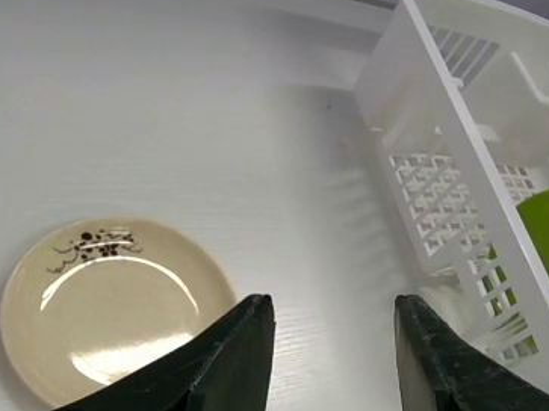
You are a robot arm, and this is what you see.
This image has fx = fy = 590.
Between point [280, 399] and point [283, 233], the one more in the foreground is point [280, 399].
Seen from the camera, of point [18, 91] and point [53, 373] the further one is point [18, 91].
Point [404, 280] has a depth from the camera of 0.530 m.
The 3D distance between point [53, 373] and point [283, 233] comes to 0.211 m.
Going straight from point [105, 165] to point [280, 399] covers 0.221 m.
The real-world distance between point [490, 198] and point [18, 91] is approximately 0.367 m.
